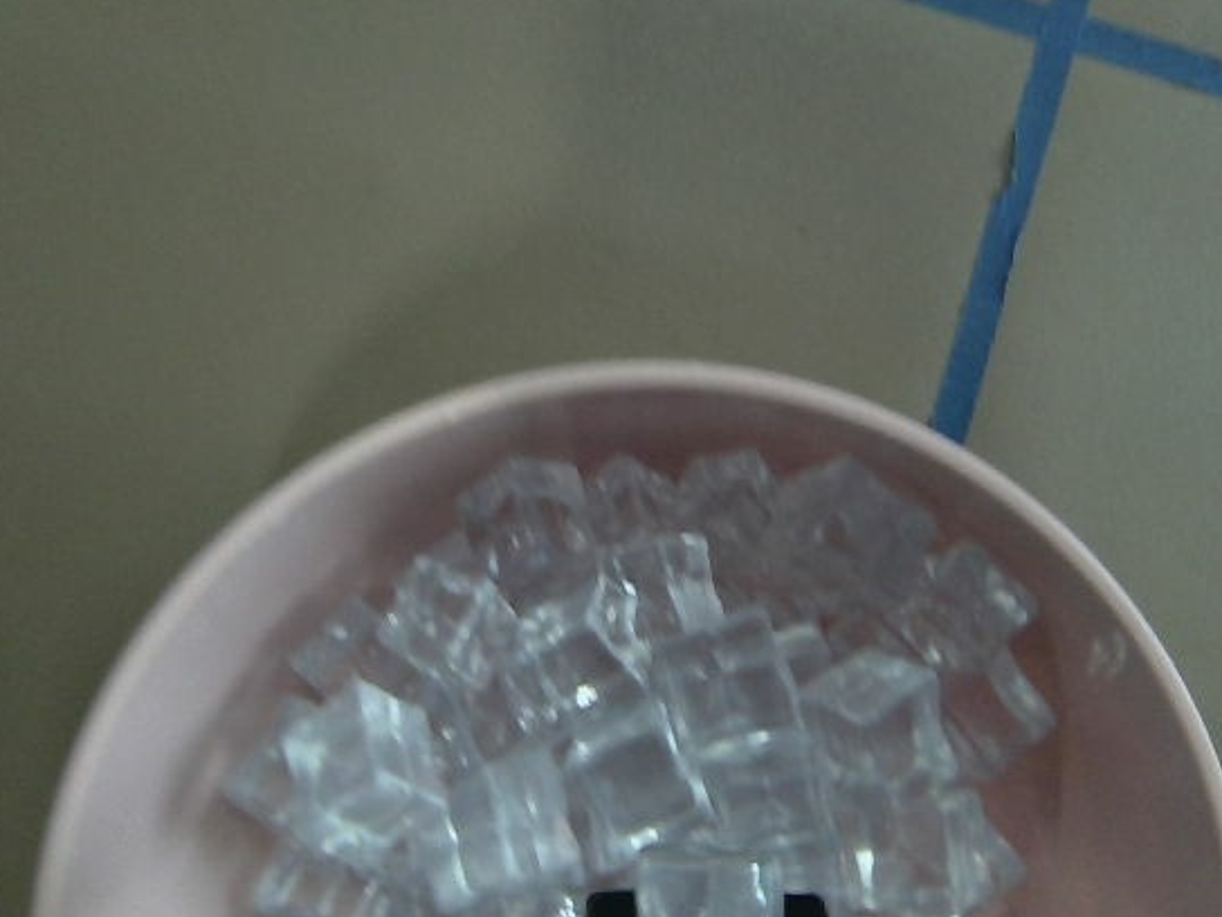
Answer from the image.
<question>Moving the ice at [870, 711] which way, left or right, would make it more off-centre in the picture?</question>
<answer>Right.</answer>
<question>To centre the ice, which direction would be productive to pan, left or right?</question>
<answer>Right.</answer>
